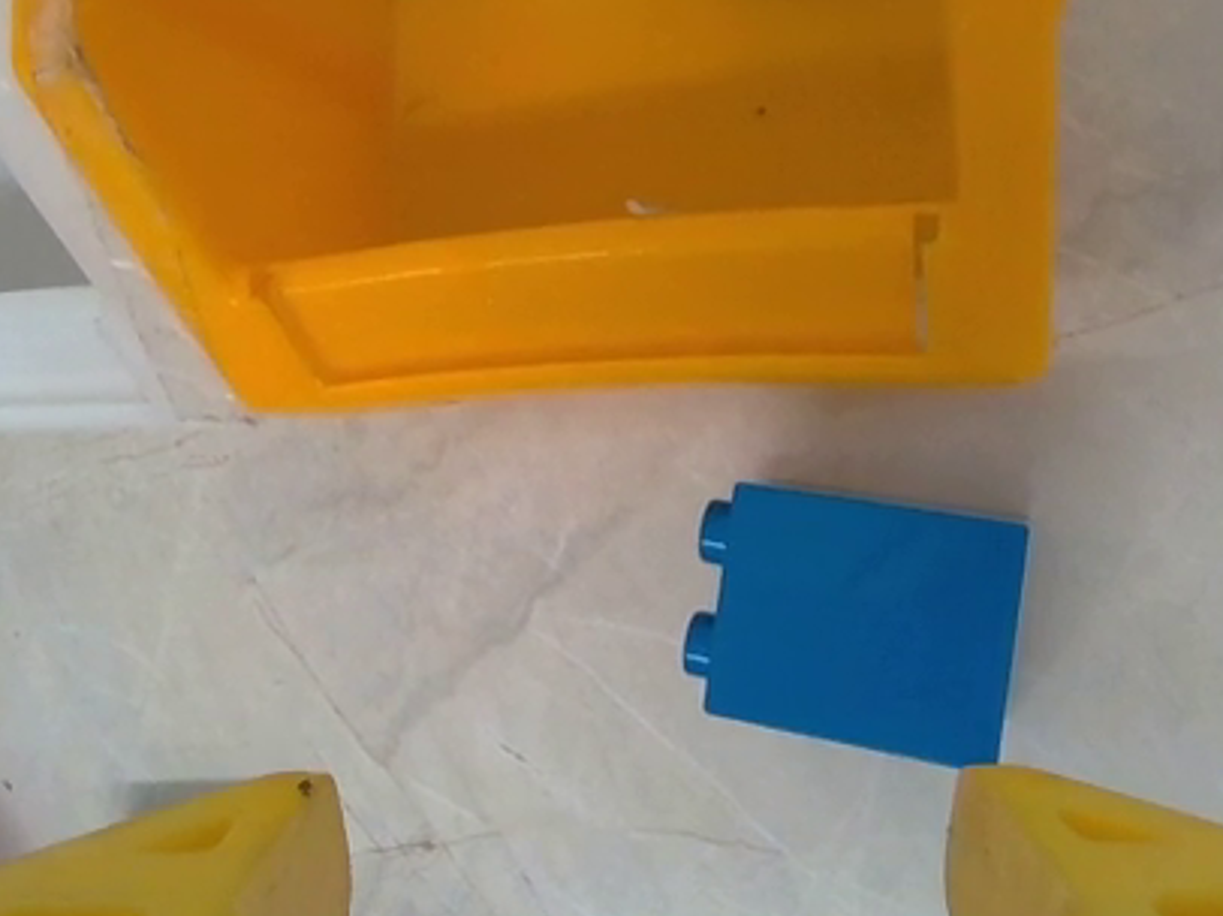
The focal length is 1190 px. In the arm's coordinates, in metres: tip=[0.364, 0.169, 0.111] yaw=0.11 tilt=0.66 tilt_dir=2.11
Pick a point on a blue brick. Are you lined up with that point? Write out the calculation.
Blue brick: pixel (863, 631)
Going straight down, the gripper lands at: (796, 714)
Error right in the image: about 0.009 m
Error up in the image: about 0.011 m
Image right, in the arm's axes = (cos(yaw), sin(yaw)) = (cos(0.11), sin(0.11)) = (0.994, 0.110)
Image up, in the arm's axes = (-sin(yaw), cos(yaw)) = (-0.110, 0.994)
Move = error right * image right + error up * image up = 0.009 * (0.994, 0.110) + 0.011 * (-0.110, 0.994) = (0.008, 0.012) m
New position = tip + move = (0.364, 0.169) + (0.008, 0.012) = (0.372, 0.181) m
Length of the move = sqrt(0.008^2 + 0.012^2) = 0.014 m
Lined up (within 0.02 m)? 0.014 < 0.02, so yes
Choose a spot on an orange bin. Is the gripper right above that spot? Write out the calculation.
Orange bin: pixel (387, 49)
Going straight down, the gripper lands at: (796, 714)
Error right in the image: about -0.072 m
Error up in the image: about 0.109 m
Image right, in the arm's axes = (cos(yaw), sin(yaw)) = (cos(0.11), sin(0.11)) = (0.994, 0.110)
Image up, in the arm's axes = (-sin(yaw), cos(yaw)) = (-0.110, 0.994)
Move = error right * image right + error up * image up = -0.072 * (0.994, 0.110) + 0.109 * (-0.110, 0.994) = (-0.084, 0.100) m
New position = tip + move = (0.364, 0.169) + (-0.084, 0.100) = (0.280, 0.269) m
Length of the move = sqrt((-0.084)^2 + 0.100^2) = 0.131 m
Lined up (within 0.02 m)? 0.131 >= 0.02, so no
